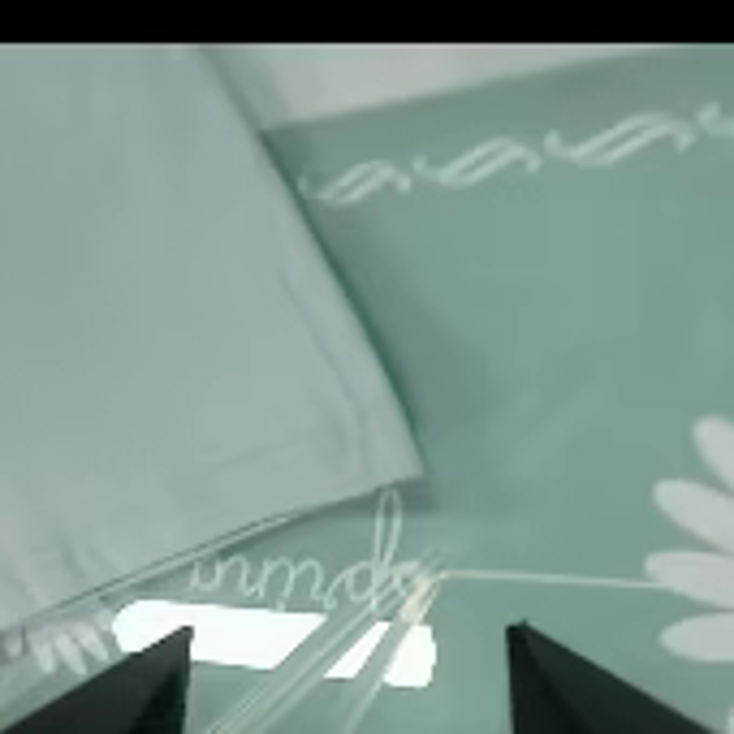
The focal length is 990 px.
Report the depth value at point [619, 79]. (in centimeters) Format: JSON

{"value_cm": 23.0}

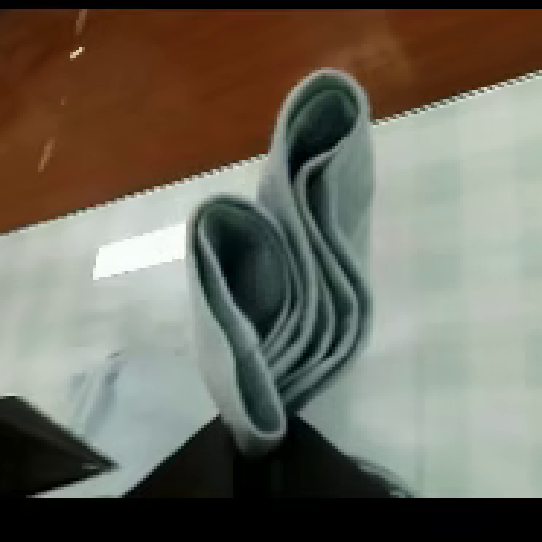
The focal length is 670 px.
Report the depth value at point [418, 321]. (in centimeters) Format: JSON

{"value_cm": 49.0}

